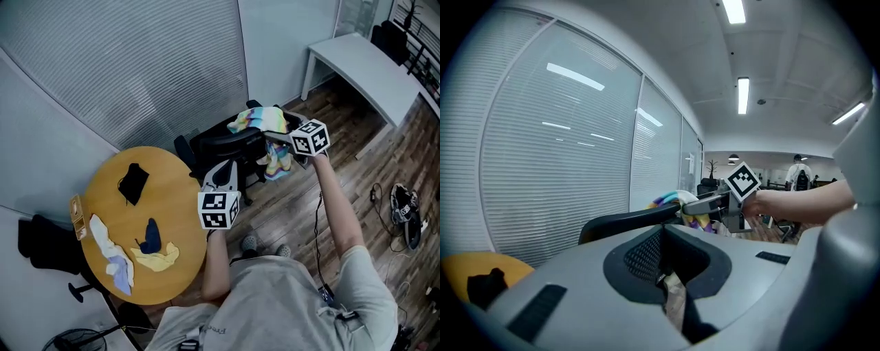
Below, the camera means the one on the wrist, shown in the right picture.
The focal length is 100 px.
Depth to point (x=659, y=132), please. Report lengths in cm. Roughly 123.8 cm
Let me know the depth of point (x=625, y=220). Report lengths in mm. Roughly 152 mm
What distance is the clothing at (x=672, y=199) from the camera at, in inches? Roughly 9.4 in
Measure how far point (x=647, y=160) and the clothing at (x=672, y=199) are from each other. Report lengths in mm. Roughly 907 mm
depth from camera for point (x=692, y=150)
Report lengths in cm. Roughly 229.7 cm
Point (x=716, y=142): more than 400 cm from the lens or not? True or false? False
